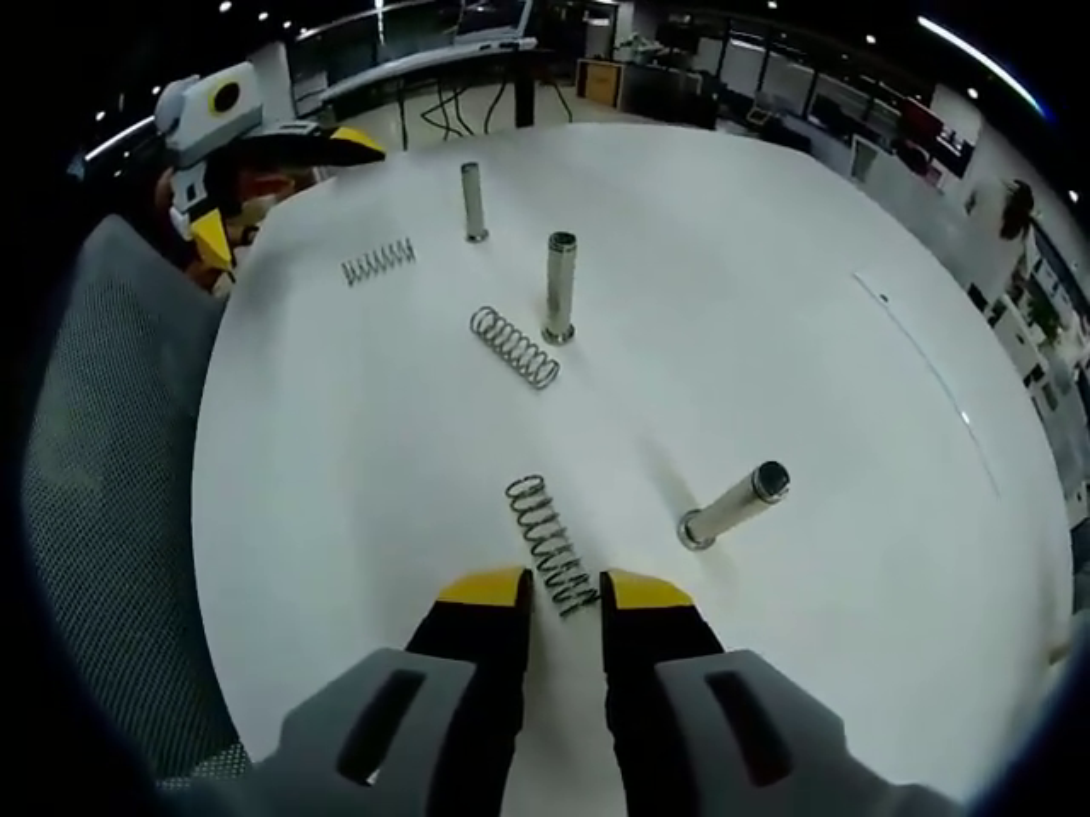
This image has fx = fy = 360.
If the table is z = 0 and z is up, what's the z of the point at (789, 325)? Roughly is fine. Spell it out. Zero inches
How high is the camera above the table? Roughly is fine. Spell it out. Five inches
